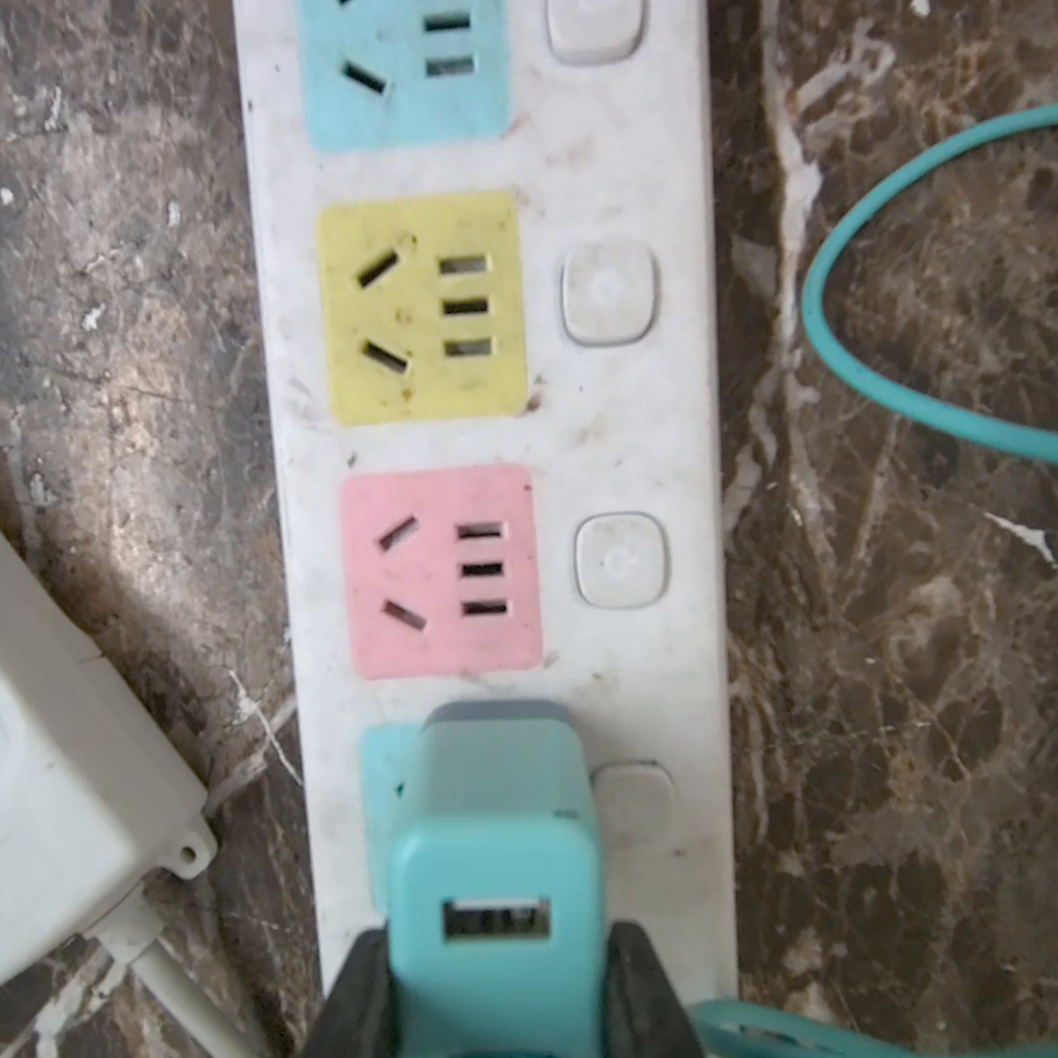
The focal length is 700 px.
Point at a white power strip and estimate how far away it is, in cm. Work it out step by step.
Pixel: (478, 89)
Endpoints: (280, 477), (717, 463)
Span in the image = √((717 − 280)² + (477 − 463)²) = 437 px
Actual span ≈ 7.5 cm
Distance = focal length × actual span ÷ span in the image = 700 × 7.5 ÷ 437 = 12.0 cm
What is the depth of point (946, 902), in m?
0.155
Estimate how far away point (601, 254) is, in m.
0.114
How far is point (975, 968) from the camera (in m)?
0.157
